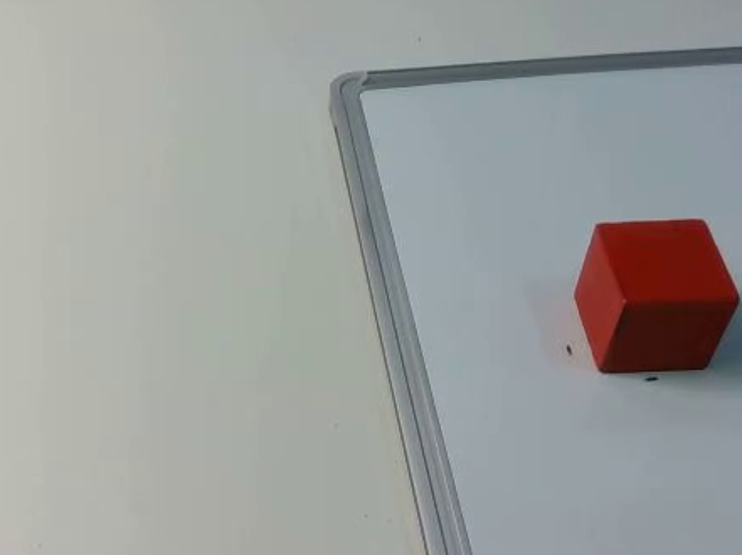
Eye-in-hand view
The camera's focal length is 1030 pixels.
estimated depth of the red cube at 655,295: 44.1 centimetres
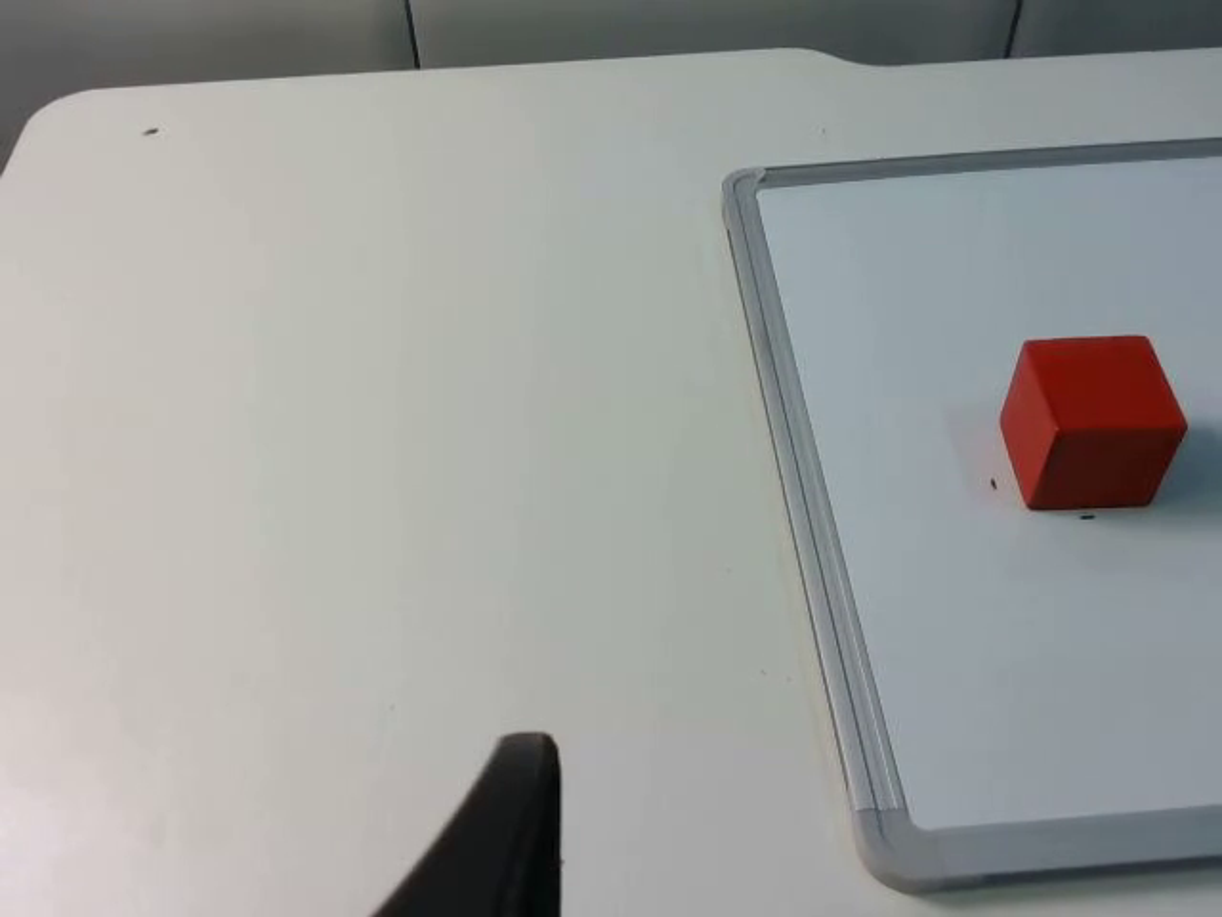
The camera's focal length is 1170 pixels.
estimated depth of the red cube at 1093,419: 44.1 centimetres
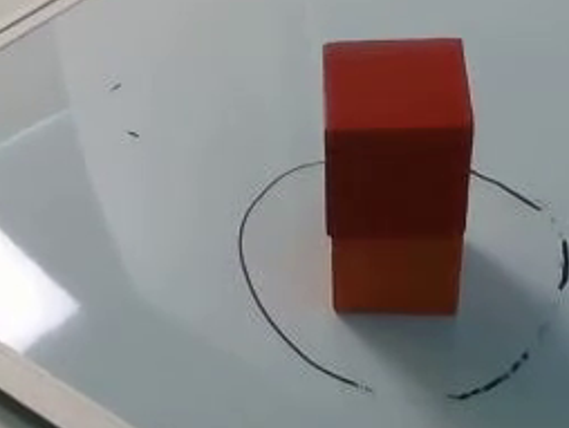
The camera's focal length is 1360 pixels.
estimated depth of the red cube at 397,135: 45.1 centimetres
